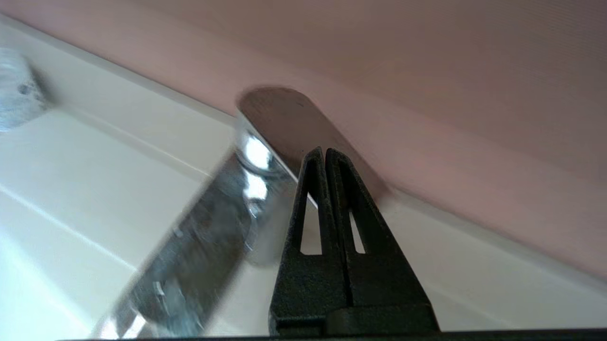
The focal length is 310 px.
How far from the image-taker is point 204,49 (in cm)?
23.9

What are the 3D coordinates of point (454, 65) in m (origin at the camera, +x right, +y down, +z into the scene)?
(0.080, -0.057, 0.162)

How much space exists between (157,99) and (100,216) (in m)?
0.126

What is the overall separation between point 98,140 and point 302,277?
373 mm

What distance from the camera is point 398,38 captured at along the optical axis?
167 mm

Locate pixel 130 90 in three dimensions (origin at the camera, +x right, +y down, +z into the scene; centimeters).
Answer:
(-17.5, -8.1, 30.2)

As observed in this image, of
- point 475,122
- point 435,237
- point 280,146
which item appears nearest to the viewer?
point 280,146

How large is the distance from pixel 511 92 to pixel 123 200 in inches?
13.10

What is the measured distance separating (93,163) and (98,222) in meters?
0.078

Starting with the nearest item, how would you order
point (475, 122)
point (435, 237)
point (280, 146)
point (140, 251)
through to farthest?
point (280, 146)
point (475, 122)
point (435, 237)
point (140, 251)

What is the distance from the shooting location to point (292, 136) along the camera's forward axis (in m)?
0.132

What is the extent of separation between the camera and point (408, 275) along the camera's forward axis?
73 millimetres

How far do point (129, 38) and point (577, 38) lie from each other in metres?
0.319

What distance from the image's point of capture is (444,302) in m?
0.251

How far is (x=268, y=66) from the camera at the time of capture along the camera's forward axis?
0.220 meters

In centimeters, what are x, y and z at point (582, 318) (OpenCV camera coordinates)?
(18.2, 9.7, 19.9)

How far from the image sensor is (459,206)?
8.34 inches

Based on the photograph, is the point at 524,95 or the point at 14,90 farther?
the point at 14,90

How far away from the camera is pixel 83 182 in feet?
1.028

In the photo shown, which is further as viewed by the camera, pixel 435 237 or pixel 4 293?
pixel 4 293

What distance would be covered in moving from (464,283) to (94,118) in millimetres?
425

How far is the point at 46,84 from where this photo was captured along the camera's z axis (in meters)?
0.344

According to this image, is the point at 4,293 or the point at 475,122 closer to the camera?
the point at 475,122
